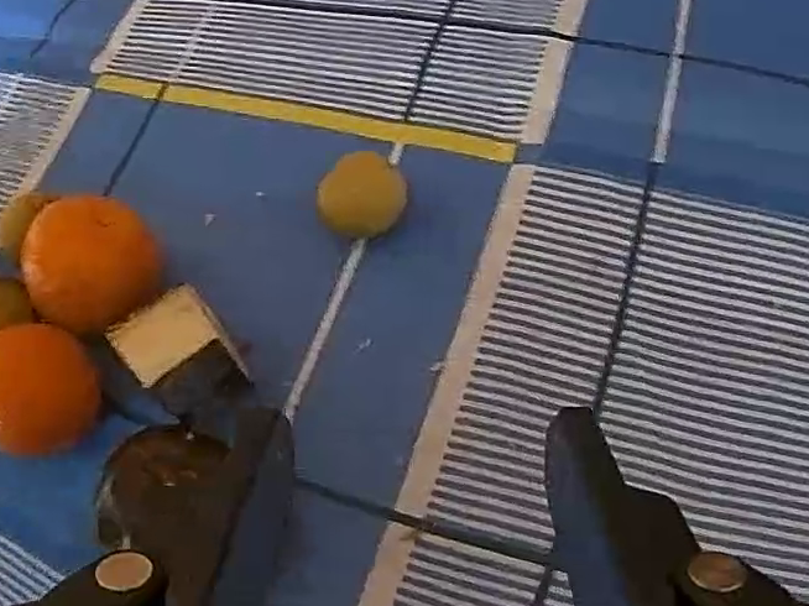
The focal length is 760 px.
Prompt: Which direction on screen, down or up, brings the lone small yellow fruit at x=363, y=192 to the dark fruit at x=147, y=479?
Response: down

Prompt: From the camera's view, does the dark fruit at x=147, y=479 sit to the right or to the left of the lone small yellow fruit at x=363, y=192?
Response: left

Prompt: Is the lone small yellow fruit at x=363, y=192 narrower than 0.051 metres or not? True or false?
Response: true

